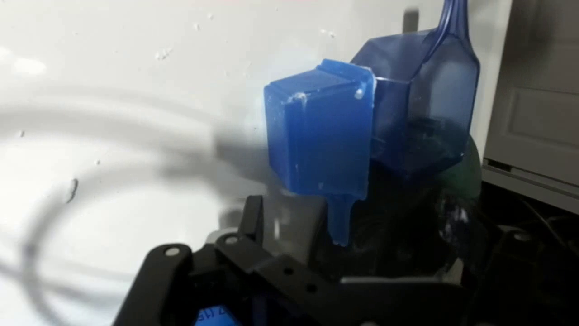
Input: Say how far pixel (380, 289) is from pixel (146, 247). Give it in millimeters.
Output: Approx. 156 mm.
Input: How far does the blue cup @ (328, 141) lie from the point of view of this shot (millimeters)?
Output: Approx. 177 mm.
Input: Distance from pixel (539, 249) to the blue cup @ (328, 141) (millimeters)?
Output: Approx. 101 mm.
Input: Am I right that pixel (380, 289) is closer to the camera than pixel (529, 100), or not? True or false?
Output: True.
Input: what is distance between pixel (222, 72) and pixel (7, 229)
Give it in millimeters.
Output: Approx. 132 mm.
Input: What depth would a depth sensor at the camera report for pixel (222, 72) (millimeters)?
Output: Approx. 189 mm.
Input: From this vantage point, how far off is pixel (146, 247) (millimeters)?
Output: Approx. 200 mm.
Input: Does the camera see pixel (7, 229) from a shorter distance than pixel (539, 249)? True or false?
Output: False.
